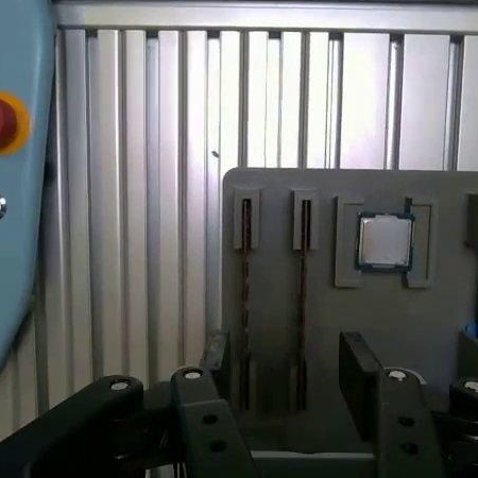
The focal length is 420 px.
The span of the square silver processor from edge to edge is 0.033 metres.
distance from the grey parts tray at <290, 220> to the square silver processor at <385, 244> is roughly 0.062 metres
